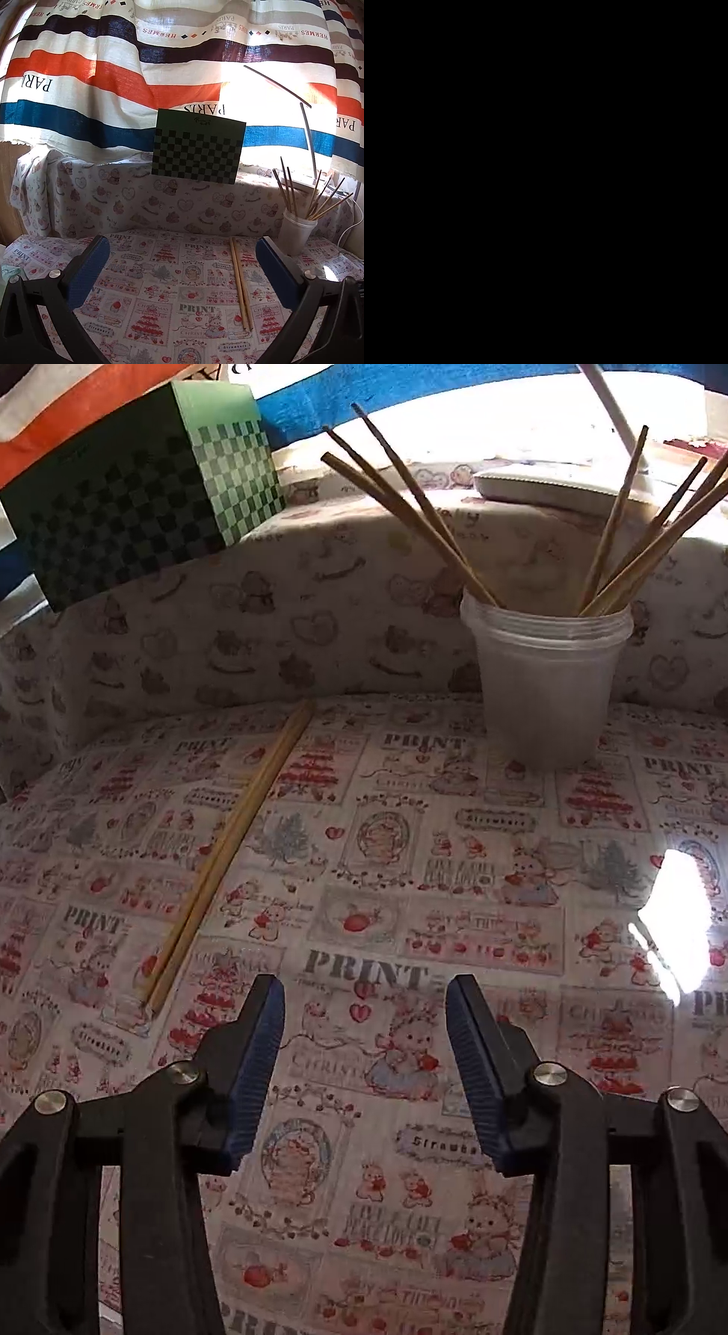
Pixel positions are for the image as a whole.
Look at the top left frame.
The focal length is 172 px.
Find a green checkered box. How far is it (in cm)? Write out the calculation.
Pixel: (196, 151)
Endpoints: (154, 140), (241, 153)
Span in pixels = √((241 − 154)² + (153 − 140)²) = 88 px
Real span ≈ 17.3 cm
Distance from the camera = focal length × real span ÷ span in pixels = 172 × 17.3 ÷ 88 = 33.8 cm
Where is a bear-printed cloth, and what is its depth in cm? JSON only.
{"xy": [127, 202], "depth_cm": 37.7}
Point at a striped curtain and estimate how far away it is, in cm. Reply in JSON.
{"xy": [85, 70], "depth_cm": 28.9}
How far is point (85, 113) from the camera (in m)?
0.326
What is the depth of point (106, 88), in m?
0.299
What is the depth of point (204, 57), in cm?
30.8
